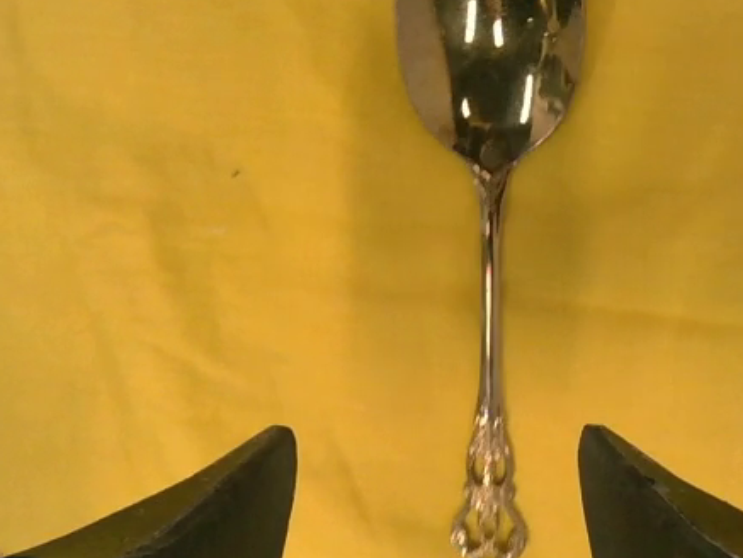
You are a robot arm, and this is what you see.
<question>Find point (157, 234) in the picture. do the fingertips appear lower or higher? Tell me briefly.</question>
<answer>The fingertips are lower in the picture.</answer>
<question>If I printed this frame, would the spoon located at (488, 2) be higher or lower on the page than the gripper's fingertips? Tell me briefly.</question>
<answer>In the frame, the spoon located at (488, 2) appears higher than the gripper's fingertips.</answer>
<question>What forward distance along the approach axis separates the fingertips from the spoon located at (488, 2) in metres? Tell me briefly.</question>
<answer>The spoon located at (488, 2) is 0.069m ahead.</answer>
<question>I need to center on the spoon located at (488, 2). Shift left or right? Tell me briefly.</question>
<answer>Pretty sure it's right.</answer>
